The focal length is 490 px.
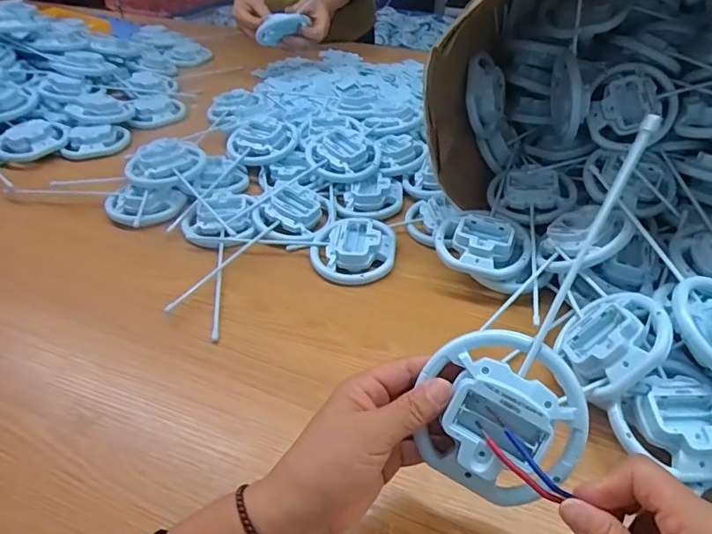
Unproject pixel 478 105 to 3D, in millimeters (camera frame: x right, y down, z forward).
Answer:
(150, -198, 598)

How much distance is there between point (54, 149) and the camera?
2.975ft

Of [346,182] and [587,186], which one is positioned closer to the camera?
[587,186]

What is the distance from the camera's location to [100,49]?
1.105 metres

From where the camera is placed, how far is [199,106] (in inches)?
40.40

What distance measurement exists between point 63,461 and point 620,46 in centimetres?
75.0

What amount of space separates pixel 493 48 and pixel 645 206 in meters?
0.301

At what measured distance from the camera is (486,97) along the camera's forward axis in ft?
1.954

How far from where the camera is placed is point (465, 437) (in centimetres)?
29.0

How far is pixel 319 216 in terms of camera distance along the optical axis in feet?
2.159

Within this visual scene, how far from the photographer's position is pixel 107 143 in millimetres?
895

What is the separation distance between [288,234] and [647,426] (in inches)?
17.48

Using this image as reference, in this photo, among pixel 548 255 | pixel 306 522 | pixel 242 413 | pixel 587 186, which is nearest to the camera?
pixel 306 522

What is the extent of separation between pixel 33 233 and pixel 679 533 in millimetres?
906

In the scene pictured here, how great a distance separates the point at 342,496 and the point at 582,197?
1.557 ft

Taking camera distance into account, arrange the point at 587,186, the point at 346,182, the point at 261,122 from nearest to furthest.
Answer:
the point at 587,186 < the point at 346,182 < the point at 261,122

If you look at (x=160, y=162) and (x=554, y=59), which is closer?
(x=554, y=59)

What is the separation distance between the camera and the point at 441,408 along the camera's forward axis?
29.7 centimetres

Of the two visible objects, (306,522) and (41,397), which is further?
(41,397)

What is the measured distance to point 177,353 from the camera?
51.0 centimetres

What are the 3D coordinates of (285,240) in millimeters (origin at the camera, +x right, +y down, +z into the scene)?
(-88, -34, 634)

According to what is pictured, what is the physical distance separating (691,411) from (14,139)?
3.413 feet

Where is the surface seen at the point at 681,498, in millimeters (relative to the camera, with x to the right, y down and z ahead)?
(152, 108, 222)
